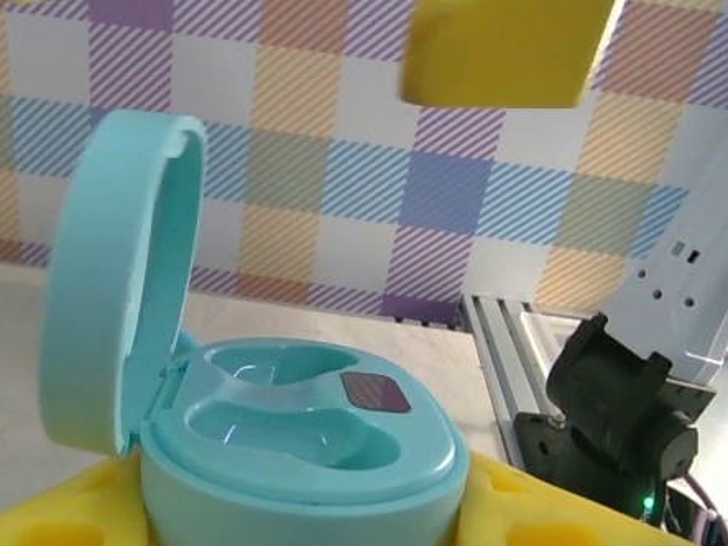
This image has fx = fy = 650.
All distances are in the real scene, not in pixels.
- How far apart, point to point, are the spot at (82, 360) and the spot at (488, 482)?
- ~4.7 cm
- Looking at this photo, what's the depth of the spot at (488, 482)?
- Close to 7.7 cm.
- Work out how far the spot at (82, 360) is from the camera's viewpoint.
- Approximately 5.9 cm.
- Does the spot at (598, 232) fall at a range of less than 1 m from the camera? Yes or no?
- yes
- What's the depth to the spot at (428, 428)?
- The spot at (428, 428) sits about 7.6 cm away.
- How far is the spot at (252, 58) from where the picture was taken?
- The camera is 64.8 cm from the spot at (252, 58).
